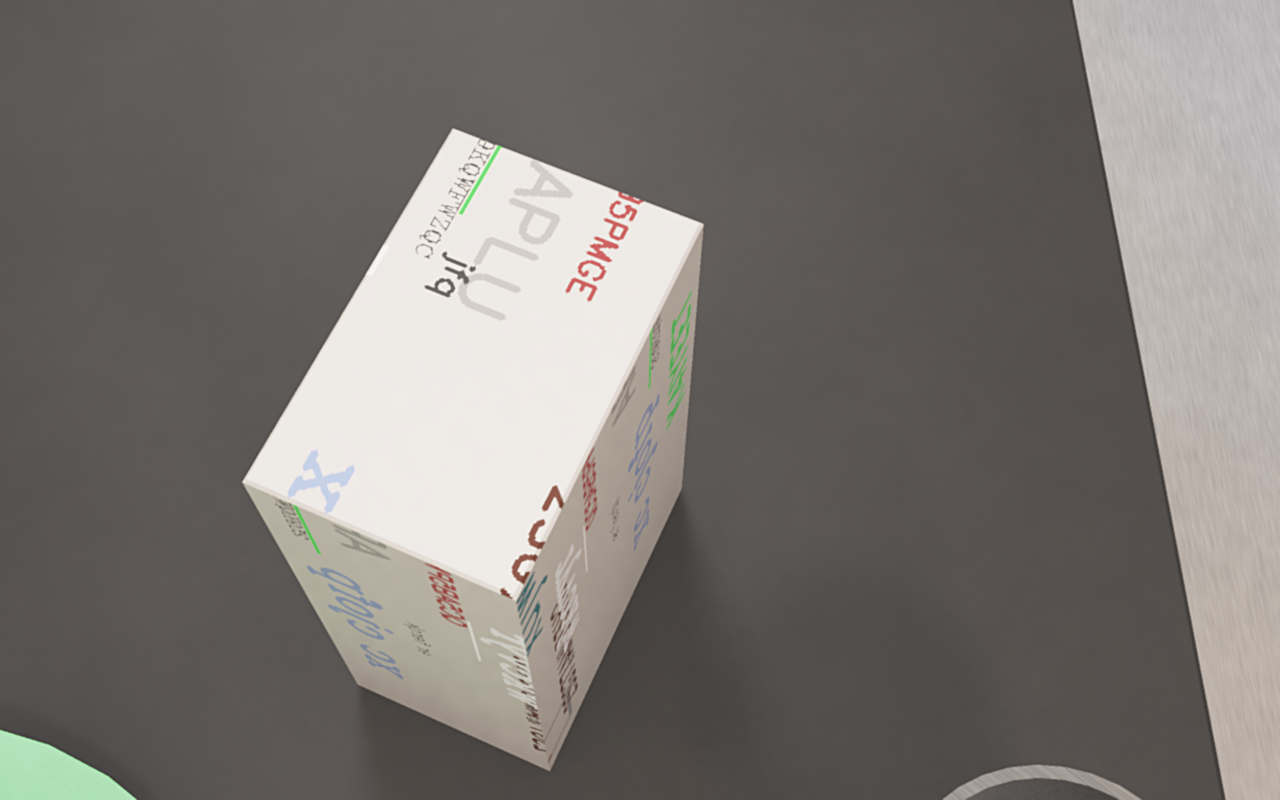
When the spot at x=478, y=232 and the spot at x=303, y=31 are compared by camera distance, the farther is the spot at x=303, y=31.
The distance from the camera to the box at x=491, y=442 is 33.3cm.
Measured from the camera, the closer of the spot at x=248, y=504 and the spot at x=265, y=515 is the spot at x=265, y=515.
